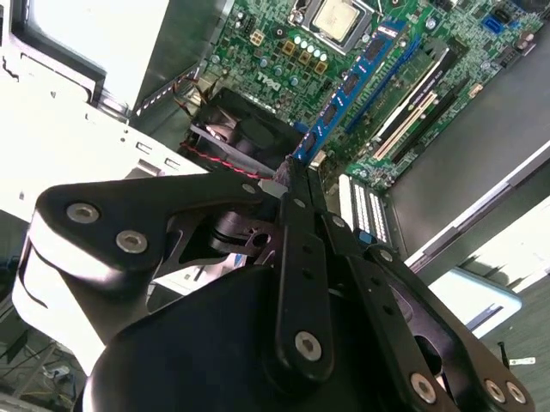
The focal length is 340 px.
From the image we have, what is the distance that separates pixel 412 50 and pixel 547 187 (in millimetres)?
167

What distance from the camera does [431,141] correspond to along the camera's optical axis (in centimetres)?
36.2

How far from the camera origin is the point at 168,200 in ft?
0.292

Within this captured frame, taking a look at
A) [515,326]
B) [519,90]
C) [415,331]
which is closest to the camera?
[415,331]

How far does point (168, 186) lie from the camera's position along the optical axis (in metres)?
0.094

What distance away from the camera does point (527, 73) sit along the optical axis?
28.1cm

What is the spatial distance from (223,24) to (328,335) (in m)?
0.333

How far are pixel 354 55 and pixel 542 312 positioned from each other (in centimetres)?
189.3

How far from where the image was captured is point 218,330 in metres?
0.067

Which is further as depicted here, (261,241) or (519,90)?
(519,90)

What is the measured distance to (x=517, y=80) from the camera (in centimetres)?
28.8

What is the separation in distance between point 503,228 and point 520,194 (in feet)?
0.090

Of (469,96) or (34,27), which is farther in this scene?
(469,96)

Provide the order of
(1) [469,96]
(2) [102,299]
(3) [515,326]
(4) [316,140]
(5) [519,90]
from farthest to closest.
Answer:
(3) [515,326] > (1) [469,96] > (5) [519,90] > (4) [316,140] > (2) [102,299]

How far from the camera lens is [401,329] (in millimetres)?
80

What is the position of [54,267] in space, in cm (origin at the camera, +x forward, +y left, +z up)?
(7.0, 4.5, -1.3)

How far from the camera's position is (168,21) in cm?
20.9

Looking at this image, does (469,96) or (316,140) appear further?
(469,96)

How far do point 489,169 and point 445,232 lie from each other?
0.071 metres

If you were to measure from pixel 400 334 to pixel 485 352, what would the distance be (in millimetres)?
33

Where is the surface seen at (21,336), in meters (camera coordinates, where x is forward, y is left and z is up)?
(2.138, 1.601, -0.846)

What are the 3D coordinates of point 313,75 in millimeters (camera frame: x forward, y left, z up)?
(341, -40, 129)

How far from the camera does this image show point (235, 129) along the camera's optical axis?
0.892ft
